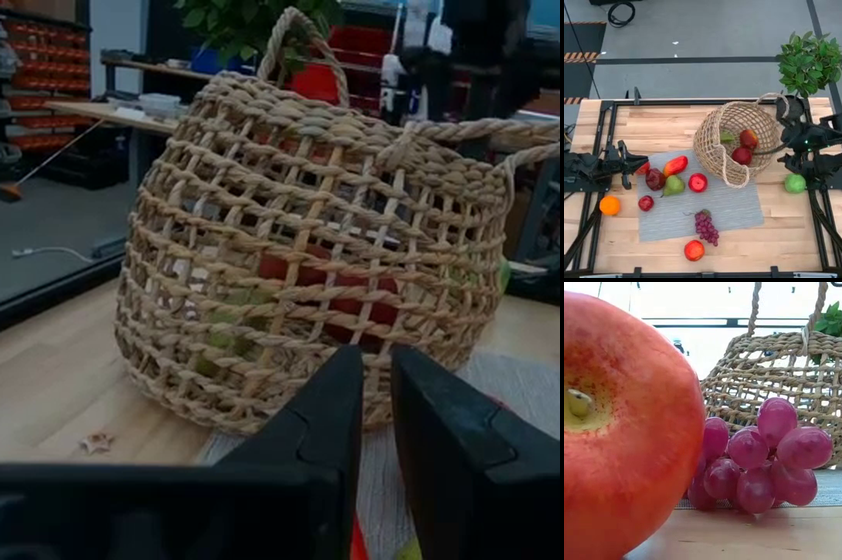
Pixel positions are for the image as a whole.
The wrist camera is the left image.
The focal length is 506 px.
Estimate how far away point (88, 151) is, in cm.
410.8
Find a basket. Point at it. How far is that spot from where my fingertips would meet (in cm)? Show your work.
Where the fingertips would meet: pixel (385, 372), depth ≈ 11.0 cm
Basket: pixel (319, 267), depth ≈ 27.5 cm
Forward = object depth - fingertip depth = 27.5 - 11.0 = 16.5 cm
Right of the fingertips ≈ -2.0 cm
Down from the fingertips ≈ -2.9 cm
Straight-line distance = √(forward² + right² + down²) = √(16.5² + (-2.0)² + (-2.9)²) = 16.9 cm
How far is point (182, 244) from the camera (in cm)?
30.2
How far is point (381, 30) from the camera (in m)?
4.222
